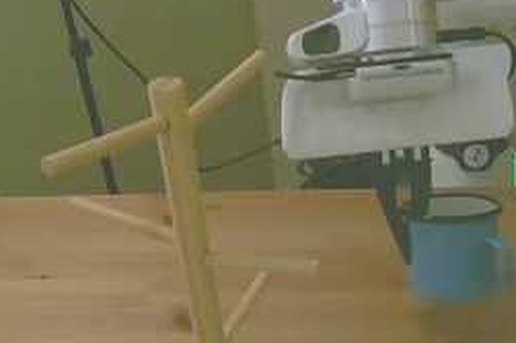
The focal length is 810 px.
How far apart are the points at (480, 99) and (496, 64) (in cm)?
3.2
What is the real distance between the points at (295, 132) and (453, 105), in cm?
13.6
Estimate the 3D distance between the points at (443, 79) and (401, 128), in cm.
5.4
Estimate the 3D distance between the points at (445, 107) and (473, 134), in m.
0.034
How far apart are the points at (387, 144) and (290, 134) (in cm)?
8.2
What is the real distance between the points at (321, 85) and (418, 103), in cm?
8.3
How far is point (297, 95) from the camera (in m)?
0.670
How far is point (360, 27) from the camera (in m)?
0.649
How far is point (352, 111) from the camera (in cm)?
67.9
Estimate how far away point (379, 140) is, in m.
0.684
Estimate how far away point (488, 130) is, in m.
0.689
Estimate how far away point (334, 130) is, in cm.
68.0
